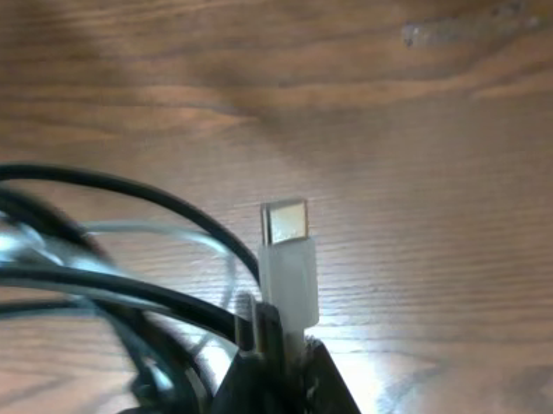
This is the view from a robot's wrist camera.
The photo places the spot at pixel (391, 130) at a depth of 30.3 centimetres.
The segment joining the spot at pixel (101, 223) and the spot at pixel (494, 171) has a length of 27.7 centimetres.
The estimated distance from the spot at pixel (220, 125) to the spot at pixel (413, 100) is 13.1 centimetres.
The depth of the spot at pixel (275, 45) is 30.9 centimetres.
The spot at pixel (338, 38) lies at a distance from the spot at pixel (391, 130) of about 7.0 centimetres.
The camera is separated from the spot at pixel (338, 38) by 30.3 centimetres.
